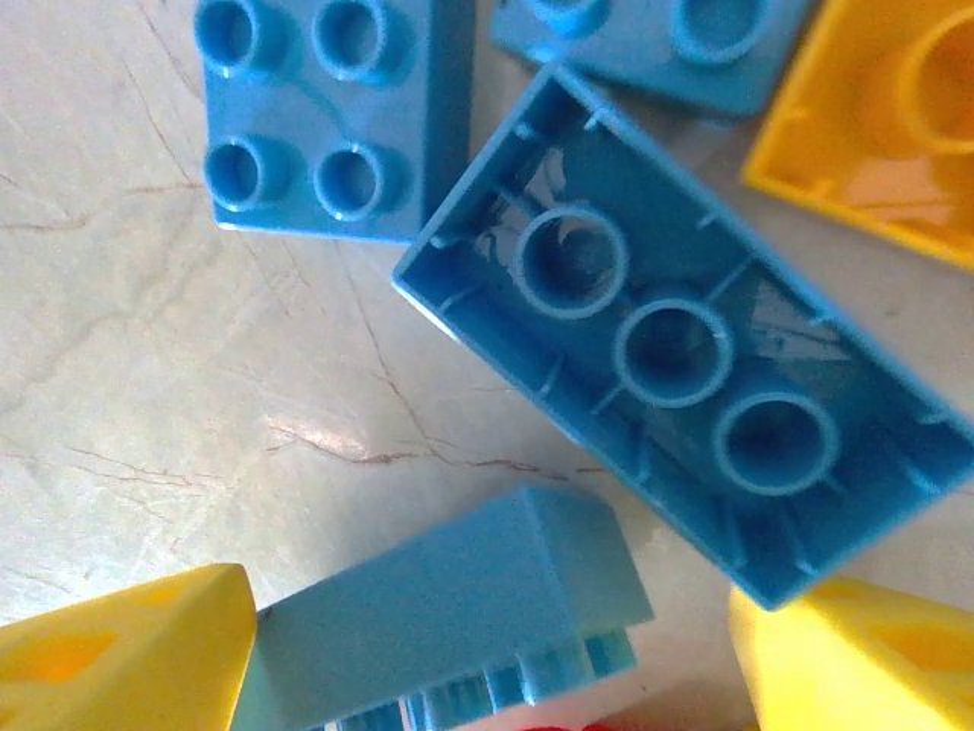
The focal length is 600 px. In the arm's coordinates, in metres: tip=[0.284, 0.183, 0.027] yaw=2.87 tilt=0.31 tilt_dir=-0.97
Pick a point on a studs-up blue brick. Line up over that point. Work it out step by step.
Studs-up blue brick: at (327, 107)
Going straight down, the gripper lands at: (489, 593)
Gap right in the picture ≈ -0.017 m
Gap up in the picture ≈ 0.070 m
Picture right, in the arm's axes = (cos(yaw), sin(yaw)) = (cos(2.87), sin(2.87)) = (-0.963, 0.268)
Picture up, in the arm's axes = (-sin(yaw), cos(yaw)) = (-0.268, -0.963)
Move = gap right × picture right + gap up × picture up = -0.017 × (-0.963, 0.268) + 0.070 × (-0.268, -0.963) = (-0.002, -0.072) m
New position = tip + move = (0.284, 0.183) + (-0.002, -0.072) = (0.282, 0.111) m
Length of the move = √((-0.002)² + (-0.072)²) = 0.072 m
Lined up to begin with (within 0.02 m)? 0.072 ≥ 0.02, so no
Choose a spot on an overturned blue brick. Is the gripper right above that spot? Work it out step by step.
Overturned blue brick: at (685, 351)
Going straight down, the gripper lands at: (489, 593)
Gap right in the picture ≈ 0.027 m
Gap up in the picture ≈ 0.039 m
Picture right, in the arm's axes = (cos(yaw), sin(yaw)) = (cos(2.87), sin(2.87)) = (-0.963, 0.268)
Picture up, in the arm's axes = (-sin(yaw), cos(yaw)) = (-0.268, -0.963)
Move = gap right × picture right + gap up × picture up = 0.027 × (-0.963, 0.268) + 0.039 × (-0.268, -0.963) = (-0.036, -0.030) m
New position = tip + move = (0.284, 0.183) + (-0.036, -0.030) = (0.248, 0.153) m
Length of the move = √((-0.036)² + (-0.030)²) = 0.047 m
Lined up (within 0.02 m)? 0.047 ≥ 0.02, so no
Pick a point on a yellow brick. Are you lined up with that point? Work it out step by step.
Yellow brick: at (883, 122)
Going straight down, the gripper lands at: (489, 593)
Gap right in the picture ≈ 0.044 m
Gap up in the picture ≈ 0.066 m
Picture right, in the arm's axes = (cos(yaw), sin(yaw)) = (cos(2.87), sin(2.87)) = (-0.963, 0.268)
Picture up, in the arm's axes = (-sin(yaw), cos(yaw)) = (-0.268, -0.963)
Move = gap right × picture right + gap up × picture up = 0.044 × (-0.963, 0.268) + 0.066 × (-0.268, -0.963) = (-0.060, -0.052) m
New position = tip + move = (0.284, 0.183) + (-0.060, -0.052) = (0.224, 0.131) m
Length of the move = √((-0.060)² + (-0.052)²) = 0.079 m
Lined up (within 0.02 m)? 0.079 ≥ 0.02, so no
